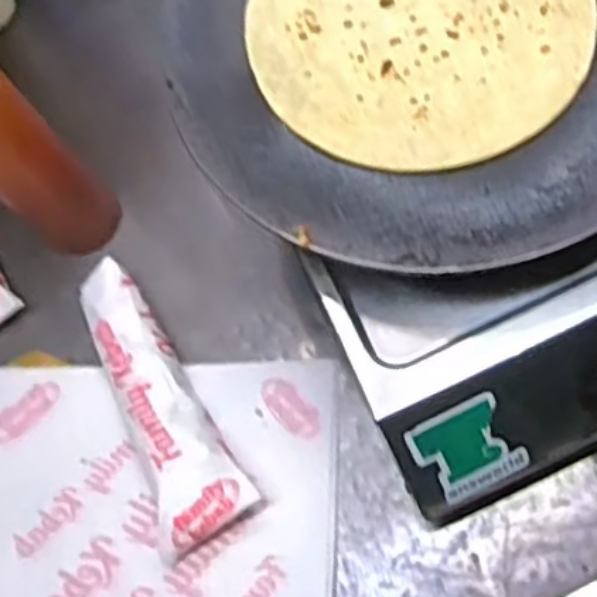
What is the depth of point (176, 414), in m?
0.565
